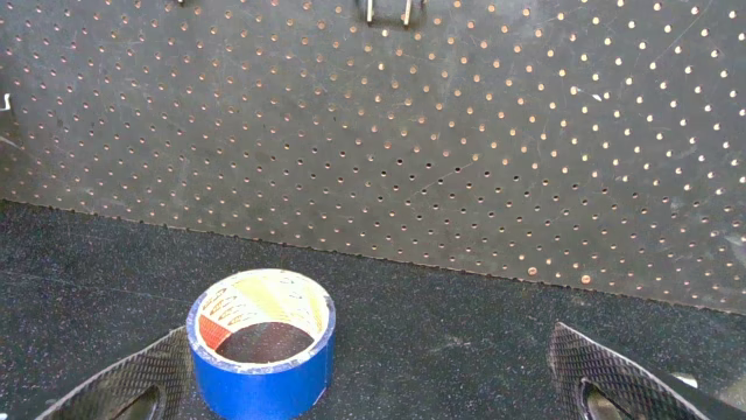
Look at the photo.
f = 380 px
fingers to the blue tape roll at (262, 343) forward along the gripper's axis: 13 cm.
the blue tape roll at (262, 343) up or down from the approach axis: Down.
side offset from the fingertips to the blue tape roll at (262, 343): Left by 8 cm.
